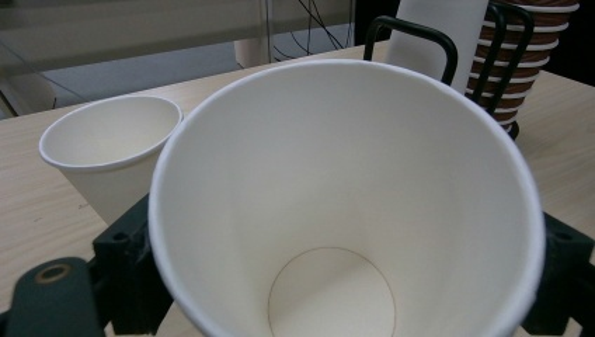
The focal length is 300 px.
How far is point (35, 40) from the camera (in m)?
1.206
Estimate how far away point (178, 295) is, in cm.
5.4
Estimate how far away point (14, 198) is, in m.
0.251
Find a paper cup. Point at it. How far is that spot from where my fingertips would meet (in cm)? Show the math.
Where the fingertips would meet: at (325, 185), depth ~ 11.2 cm
Paper cup: at (101, 143), depth ~ 20.0 cm
Ahead = object depth - fingertip depth = 20.0 - 11.2 = 8.8 cm
Right of the fingertips ~ -14.0 cm
Down from the fingertips ~ -2.3 cm
Straight-line distance = sqrt(ahead**2 + right**2 + down**2) = sqrt(8.8**2 + (-14.0)**2 + (-2.3)**2) = 16.7 cm
